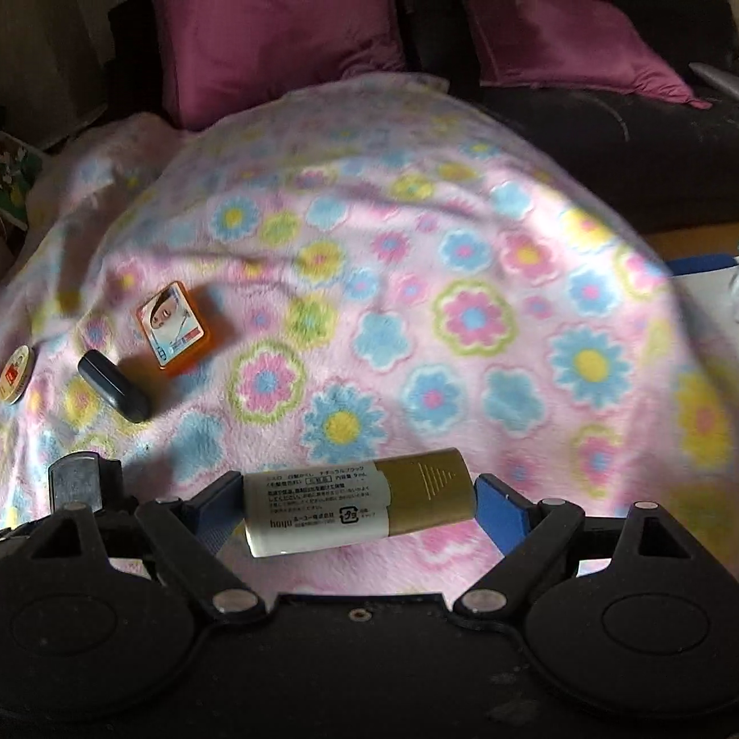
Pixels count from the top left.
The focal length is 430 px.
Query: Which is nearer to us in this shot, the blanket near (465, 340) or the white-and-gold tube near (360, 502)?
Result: The white-and-gold tube is closest.
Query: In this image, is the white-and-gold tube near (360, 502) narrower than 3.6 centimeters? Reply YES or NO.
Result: YES
